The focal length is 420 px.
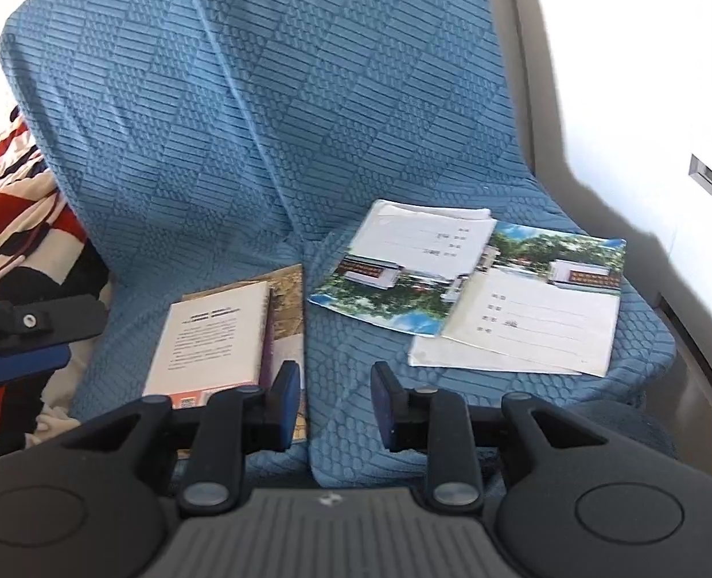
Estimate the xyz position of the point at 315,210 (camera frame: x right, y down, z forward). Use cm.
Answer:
(-5.7, -11.2, 59.7)

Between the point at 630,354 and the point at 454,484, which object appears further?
the point at 630,354

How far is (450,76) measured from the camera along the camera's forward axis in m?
0.50

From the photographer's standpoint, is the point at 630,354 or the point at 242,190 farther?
the point at 242,190

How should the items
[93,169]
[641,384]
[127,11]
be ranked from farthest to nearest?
1. [93,169]
2. [127,11]
3. [641,384]

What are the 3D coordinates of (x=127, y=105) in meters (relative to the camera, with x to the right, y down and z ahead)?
(-0.326, -0.263, 0.503)

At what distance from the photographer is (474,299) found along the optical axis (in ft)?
1.48

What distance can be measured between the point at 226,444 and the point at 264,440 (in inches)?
0.80

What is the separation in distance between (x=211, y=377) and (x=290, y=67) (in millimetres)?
380

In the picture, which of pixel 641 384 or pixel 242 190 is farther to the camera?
pixel 242 190

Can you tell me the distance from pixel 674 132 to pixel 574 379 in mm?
290

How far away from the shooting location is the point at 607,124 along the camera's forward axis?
1.515ft

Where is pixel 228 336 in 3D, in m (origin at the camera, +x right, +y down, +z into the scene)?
(-0.148, 0.056, 0.476)

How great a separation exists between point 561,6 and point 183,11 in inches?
19.41

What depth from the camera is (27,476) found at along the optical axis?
1.91 inches

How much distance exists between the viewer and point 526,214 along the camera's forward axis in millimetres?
522

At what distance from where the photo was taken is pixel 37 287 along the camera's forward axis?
1.744 feet

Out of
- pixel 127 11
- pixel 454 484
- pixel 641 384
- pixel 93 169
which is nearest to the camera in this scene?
pixel 454 484

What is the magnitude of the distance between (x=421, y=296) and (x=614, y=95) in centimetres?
35.6

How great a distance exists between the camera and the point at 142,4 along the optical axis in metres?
0.41

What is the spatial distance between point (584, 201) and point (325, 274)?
430 mm

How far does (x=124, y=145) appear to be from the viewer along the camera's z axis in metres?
0.54

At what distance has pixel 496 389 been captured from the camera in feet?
1.23
